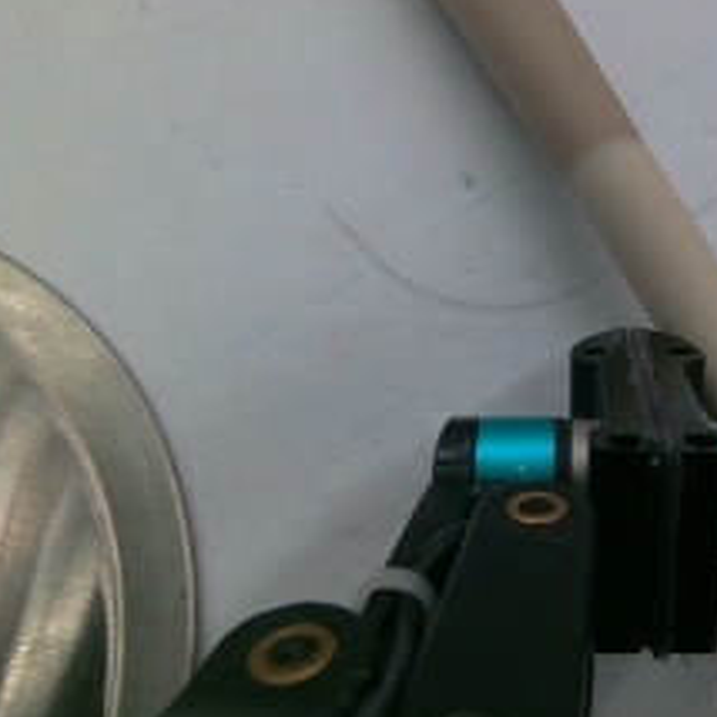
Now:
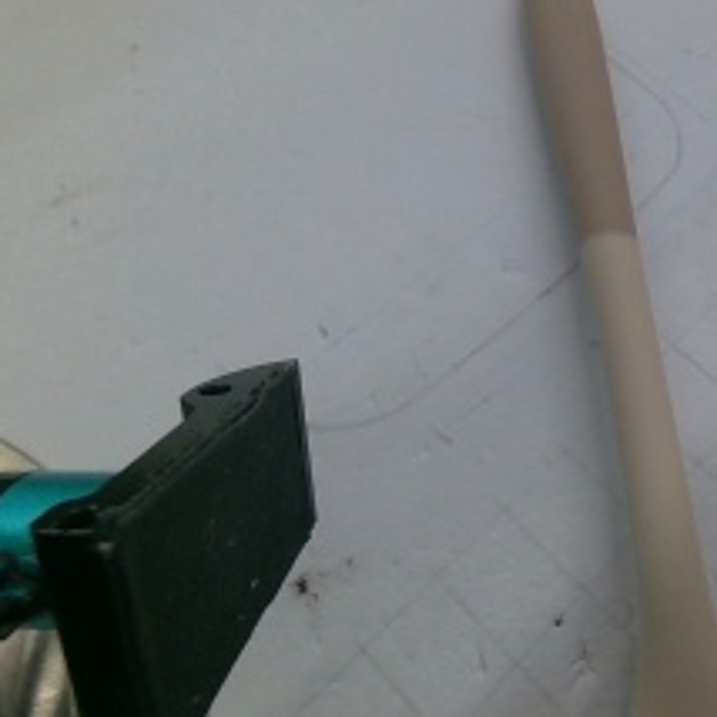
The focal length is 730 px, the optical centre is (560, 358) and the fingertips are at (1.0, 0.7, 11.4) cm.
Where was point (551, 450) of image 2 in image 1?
out of view
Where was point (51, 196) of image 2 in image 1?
out of view
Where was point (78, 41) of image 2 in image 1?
out of view
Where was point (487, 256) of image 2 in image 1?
[681, 114]
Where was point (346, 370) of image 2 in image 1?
[500, 234]
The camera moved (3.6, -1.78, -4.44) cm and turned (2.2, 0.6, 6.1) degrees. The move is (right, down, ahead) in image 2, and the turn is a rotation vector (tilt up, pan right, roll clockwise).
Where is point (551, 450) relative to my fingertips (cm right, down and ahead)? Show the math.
Match in image 1: out of view, so can't triangulate
Estimated depth ~ 16.5 cm
Right of the camera = (x - centre x) * depth / focal length = (551 - 560) * 16.5 / 730 = -0.2 cm
Down from the camera = (y - centre y) * depth / focal length = (450 - 358) * 16.5 / 730 = 2.1 cm
From the fingertips = (right, down, depth) - fingertips = (-0.2, 2.1, 16.5) - (1.0, 0.7, 11.4) = (-1.2, 1.4, 5.1) cm
Is that point where the fingertips would close? no
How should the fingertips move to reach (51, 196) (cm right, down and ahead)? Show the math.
Match in image 1: out of view, so can't triangulate
Estimated depth ~ 18.2 cm
Right of the camera = (x - centre x) * depth / focal length = (51 - 560) * 18.2 / 730 = -12.7 cm
Down from the camera = (y - centre y) * depth / focal length = (196 - 358) * 18.2 / 730 = -4.0 cm
From the fingertips = (right, down, depth) - fingertips = (-12.7, -4.0, 18.2) - (1.0, 0.7, 11.4) = (-13.7, -4.7, 6.8) cm
Is that point where the fingertips would close? no
